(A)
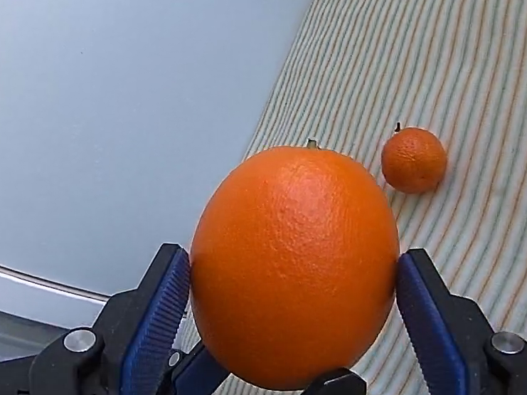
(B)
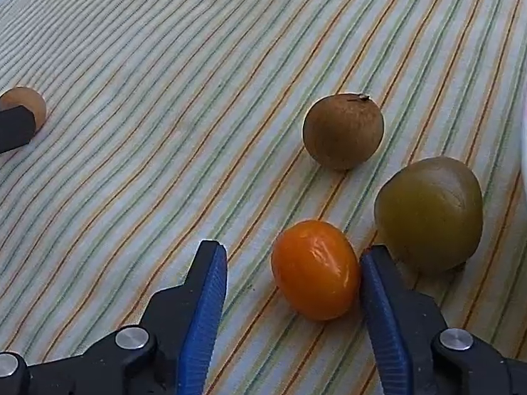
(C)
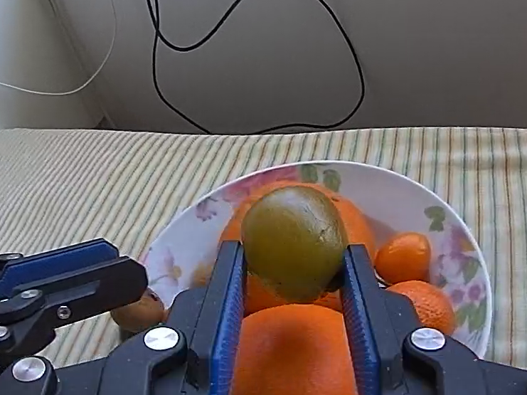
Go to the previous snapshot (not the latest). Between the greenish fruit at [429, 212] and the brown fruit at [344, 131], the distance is 4.0 cm.
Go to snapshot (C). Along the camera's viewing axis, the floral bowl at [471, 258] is 18.3 cm out.
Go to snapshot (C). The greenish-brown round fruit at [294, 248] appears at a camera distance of 11.0 cm.
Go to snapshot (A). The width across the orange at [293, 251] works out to 5.5 cm.
